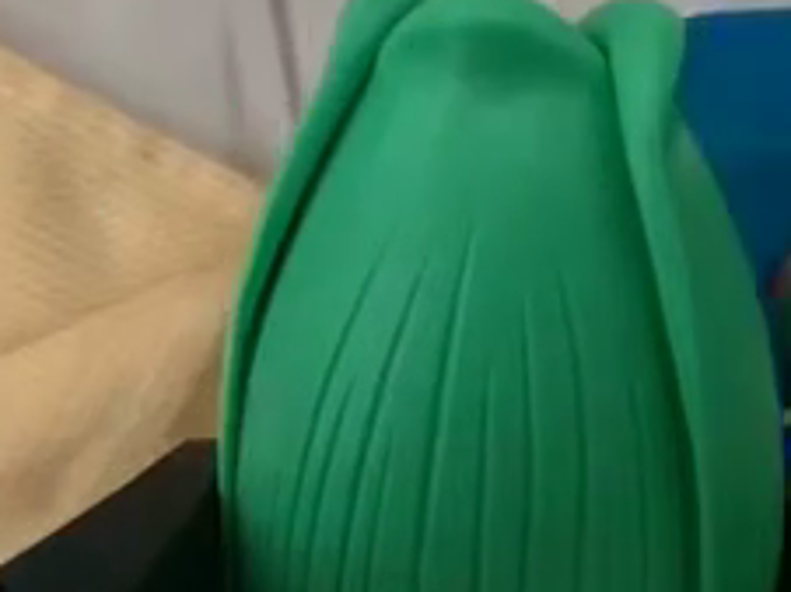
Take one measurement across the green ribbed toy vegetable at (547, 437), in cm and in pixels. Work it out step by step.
Real size ≈ 4.1 cm
Endpoints: (222, 437), (778, 437)
Apparent size = 778 − 222 = 556 px
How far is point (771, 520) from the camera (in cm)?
8.3
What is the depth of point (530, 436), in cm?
7.6
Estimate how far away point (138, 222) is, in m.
0.242
